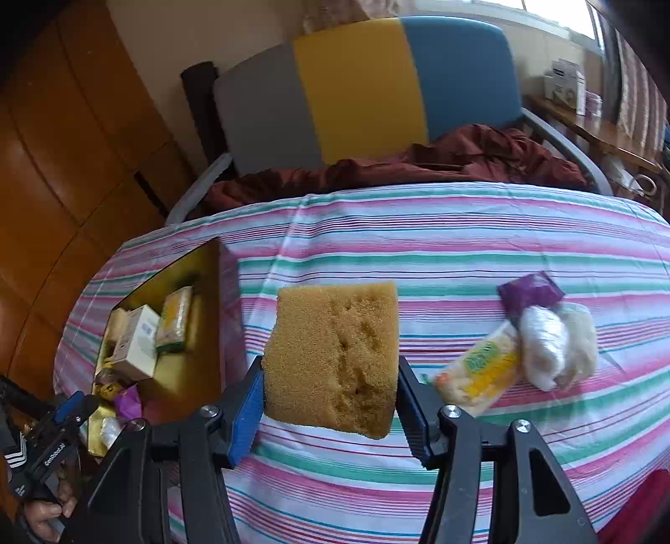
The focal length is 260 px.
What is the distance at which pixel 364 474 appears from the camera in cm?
16.6

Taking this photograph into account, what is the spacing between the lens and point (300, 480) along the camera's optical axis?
0.174 metres

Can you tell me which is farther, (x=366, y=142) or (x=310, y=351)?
(x=366, y=142)

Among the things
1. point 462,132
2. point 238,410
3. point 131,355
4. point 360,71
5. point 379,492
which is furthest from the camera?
point 360,71

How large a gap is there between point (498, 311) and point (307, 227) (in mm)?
284

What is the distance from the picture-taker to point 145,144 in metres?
0.908

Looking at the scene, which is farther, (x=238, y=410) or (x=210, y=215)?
(x=210, y=215)

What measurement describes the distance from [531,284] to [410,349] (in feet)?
0.445

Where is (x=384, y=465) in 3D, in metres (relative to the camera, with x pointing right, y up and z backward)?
(0.043, -0.138, -0.167)

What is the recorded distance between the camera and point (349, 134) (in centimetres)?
76.3

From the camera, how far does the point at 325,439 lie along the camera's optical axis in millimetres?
192

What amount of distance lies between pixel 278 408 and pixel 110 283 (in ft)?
2.474

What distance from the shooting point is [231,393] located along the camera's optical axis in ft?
0.283

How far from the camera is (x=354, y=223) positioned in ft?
1.133

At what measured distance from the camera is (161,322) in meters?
0.313

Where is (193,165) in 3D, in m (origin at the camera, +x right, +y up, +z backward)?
(-0.804, 0.747, -1.236)

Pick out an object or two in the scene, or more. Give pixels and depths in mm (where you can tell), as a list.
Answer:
- purple packet [529,293]: 186 mm
- maroon cloth [418,163]
- tin [226,314]: 247 mm
- snack packet [481,368]: 174 mm
- yellow sponge [335,356]: 103 mm

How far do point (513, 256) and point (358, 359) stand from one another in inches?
10.44
